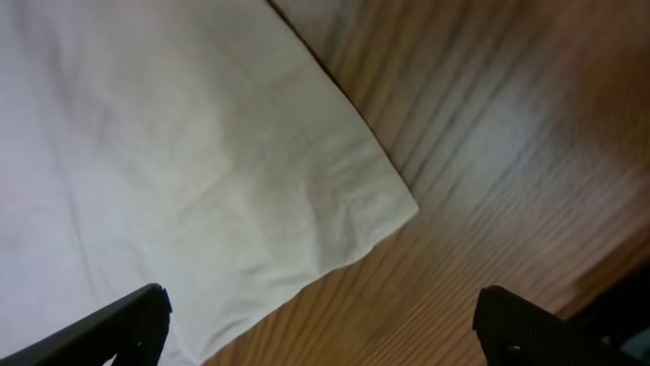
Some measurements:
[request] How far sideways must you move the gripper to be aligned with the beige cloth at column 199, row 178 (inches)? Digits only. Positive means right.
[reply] -2.5
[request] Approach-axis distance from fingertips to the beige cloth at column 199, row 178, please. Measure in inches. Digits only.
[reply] 3.3
